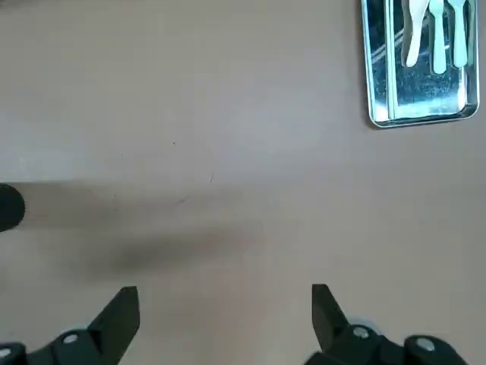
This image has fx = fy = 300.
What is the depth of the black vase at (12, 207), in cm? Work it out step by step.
True size ≈ 7.7 cm
Endpoints: (12, 187), (12, 227)
Apparent size = 227 − 187 = 40 px
Depth = focal length × true size / apparent size = 300 × 7.7 / 40 = 57.8 cm
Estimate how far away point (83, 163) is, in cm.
56.6
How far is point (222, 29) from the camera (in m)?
0.542
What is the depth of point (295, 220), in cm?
57.7
